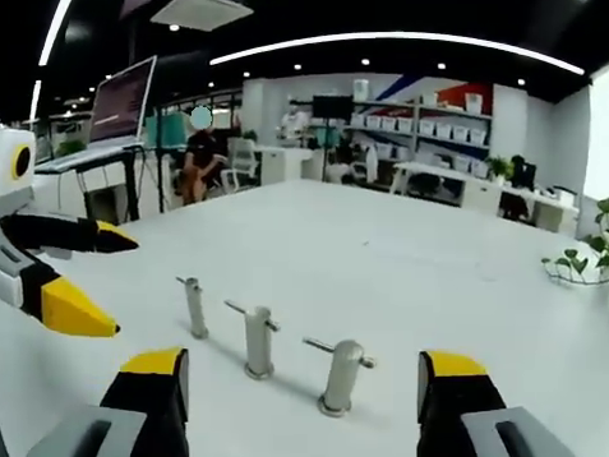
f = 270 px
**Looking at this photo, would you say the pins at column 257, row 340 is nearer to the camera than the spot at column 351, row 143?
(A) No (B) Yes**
(B) Yes

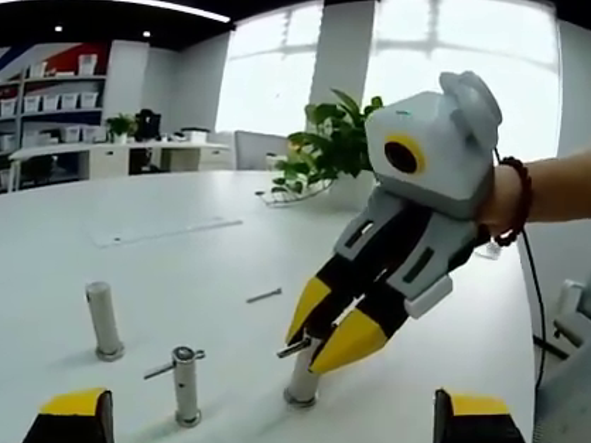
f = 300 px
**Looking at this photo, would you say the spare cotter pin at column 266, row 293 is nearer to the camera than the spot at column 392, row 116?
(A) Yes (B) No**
(B) No

